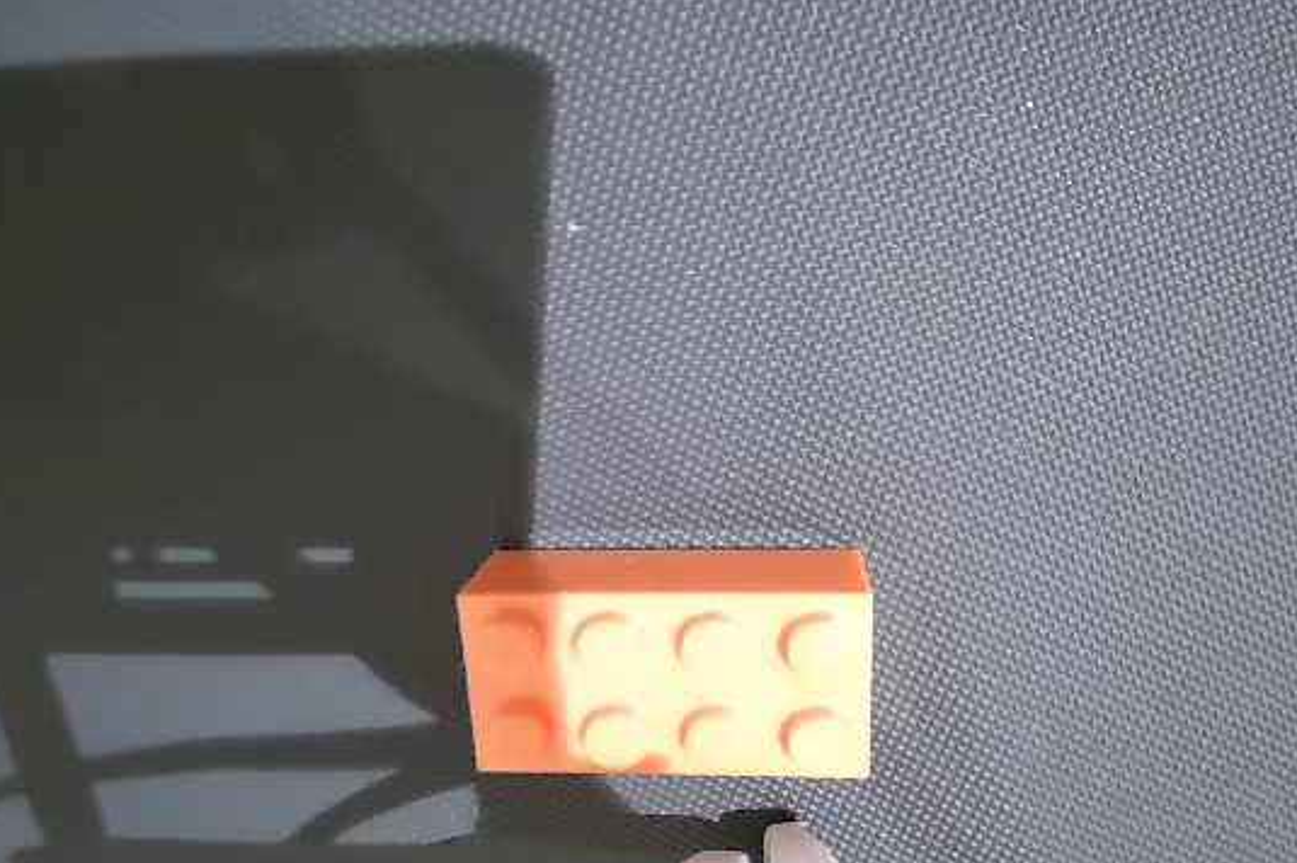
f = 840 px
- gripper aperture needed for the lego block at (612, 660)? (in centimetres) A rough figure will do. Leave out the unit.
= 2
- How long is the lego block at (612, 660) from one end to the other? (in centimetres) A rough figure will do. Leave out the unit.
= 4
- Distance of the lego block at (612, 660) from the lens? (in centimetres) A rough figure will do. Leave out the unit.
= 7
